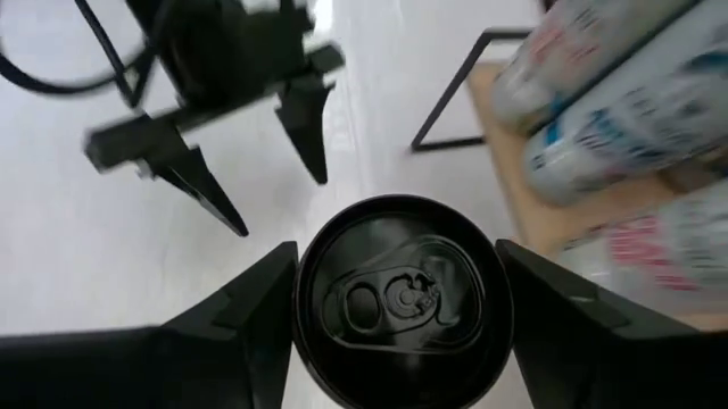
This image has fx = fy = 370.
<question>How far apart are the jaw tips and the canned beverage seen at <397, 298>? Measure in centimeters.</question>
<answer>1.9 centimeters</answer>
